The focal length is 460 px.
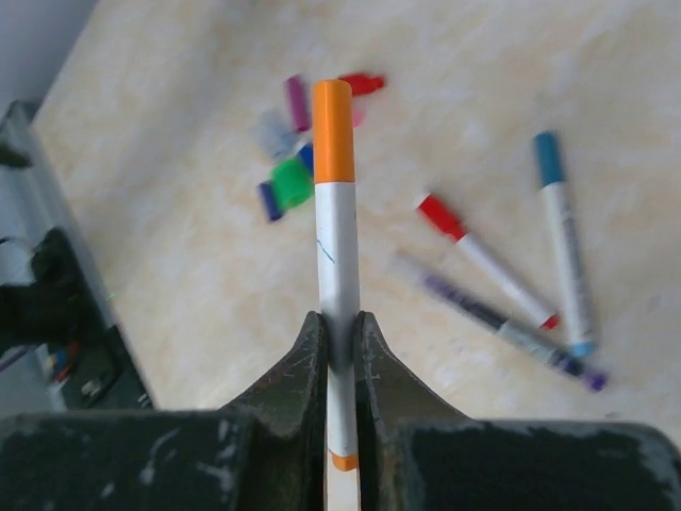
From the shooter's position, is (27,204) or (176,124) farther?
(27,204)

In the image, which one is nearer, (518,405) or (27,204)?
(518,405)

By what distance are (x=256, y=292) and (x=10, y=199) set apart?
0.434 m

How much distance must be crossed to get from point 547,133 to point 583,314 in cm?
10.1

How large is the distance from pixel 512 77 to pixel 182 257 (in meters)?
0.306

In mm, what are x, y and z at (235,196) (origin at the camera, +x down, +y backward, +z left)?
(-49, -387, 87)

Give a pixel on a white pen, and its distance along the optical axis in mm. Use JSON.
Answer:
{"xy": [338, 261], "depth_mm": 143}

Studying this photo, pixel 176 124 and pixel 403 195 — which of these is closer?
pixel 403 195

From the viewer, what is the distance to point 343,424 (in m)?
0.120

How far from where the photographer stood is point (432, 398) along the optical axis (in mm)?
82

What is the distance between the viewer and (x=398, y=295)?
30.2 cm

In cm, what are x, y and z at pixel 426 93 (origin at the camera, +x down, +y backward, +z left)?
(-10.7, -30.0, -5.6)

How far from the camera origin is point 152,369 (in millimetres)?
431

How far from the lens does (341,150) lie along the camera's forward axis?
0.139 m

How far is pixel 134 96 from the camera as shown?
0.474 metres

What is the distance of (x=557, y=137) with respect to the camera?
25.5 centimetres

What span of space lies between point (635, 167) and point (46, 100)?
25.08 inches

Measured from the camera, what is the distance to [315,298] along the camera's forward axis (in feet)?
1.107
